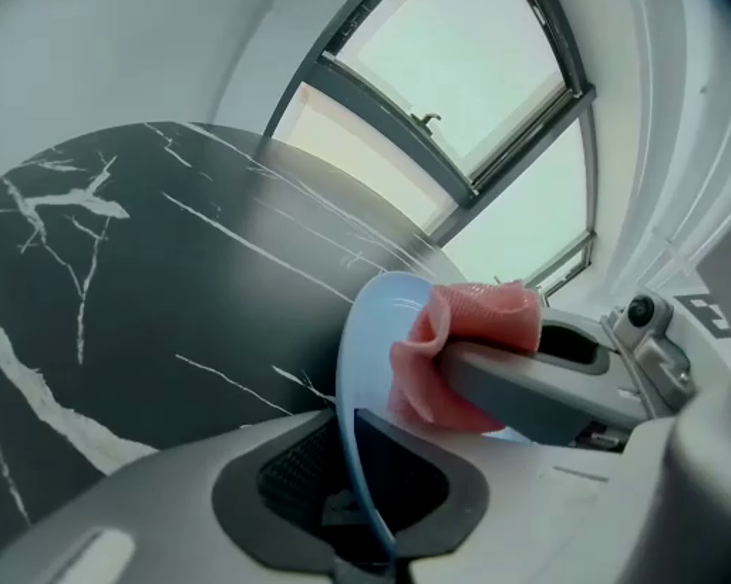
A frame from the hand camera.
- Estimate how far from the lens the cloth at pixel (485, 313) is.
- 88 millimeters.
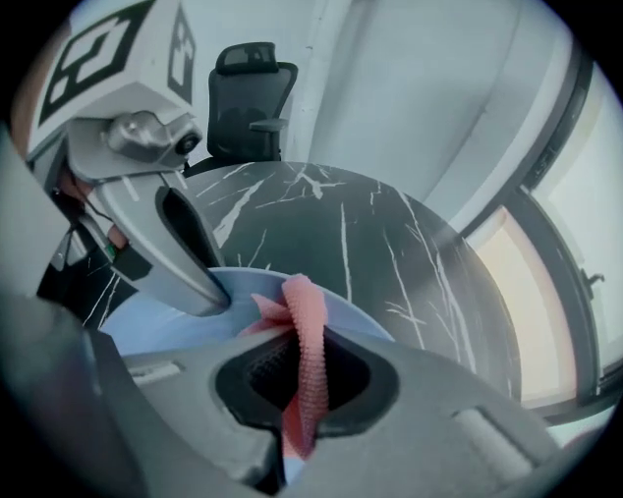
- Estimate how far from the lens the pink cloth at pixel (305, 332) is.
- 80 millimeters.
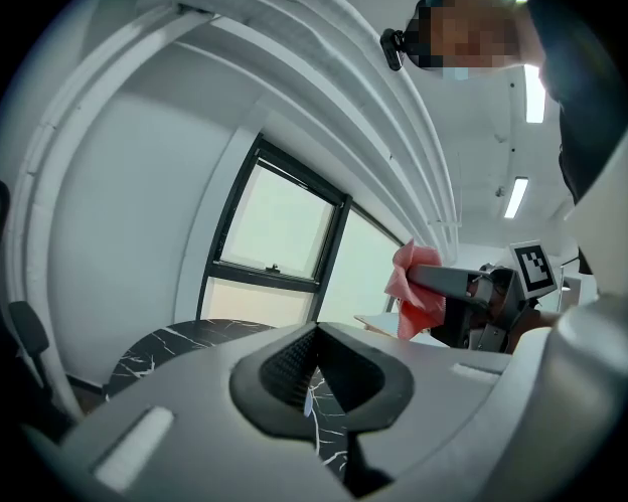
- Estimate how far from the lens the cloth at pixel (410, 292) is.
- 155 millimeters.
